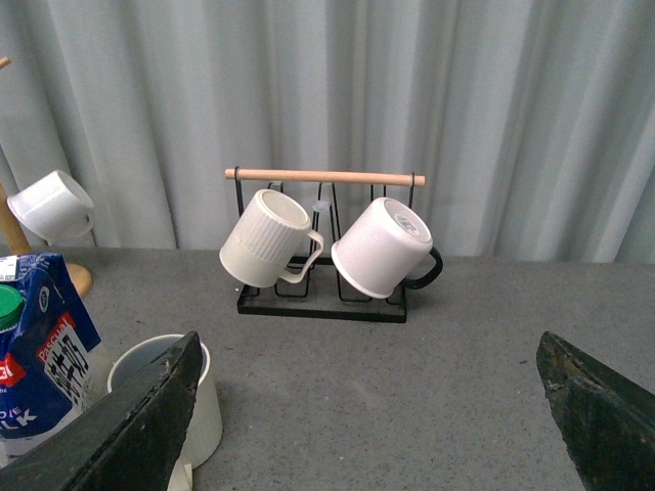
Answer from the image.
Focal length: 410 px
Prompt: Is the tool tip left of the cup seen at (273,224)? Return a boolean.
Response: false

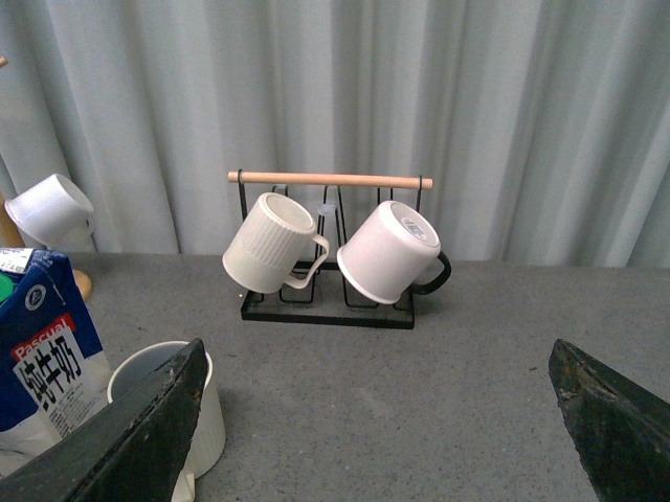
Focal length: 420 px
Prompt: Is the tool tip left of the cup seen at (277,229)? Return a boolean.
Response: false

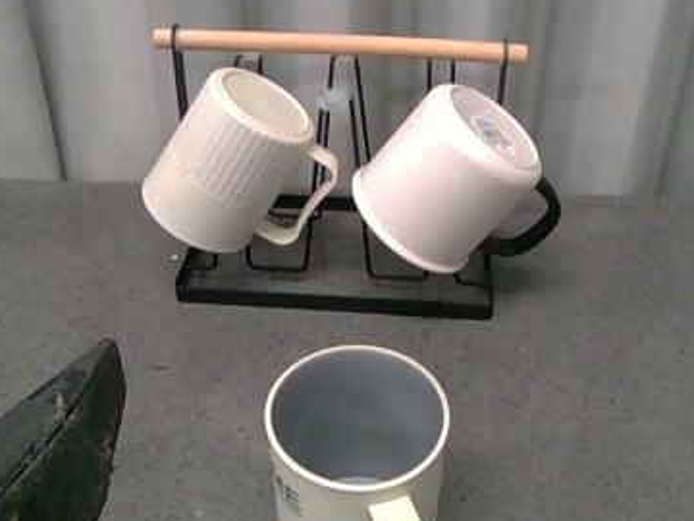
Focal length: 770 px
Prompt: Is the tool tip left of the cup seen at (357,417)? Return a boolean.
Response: false

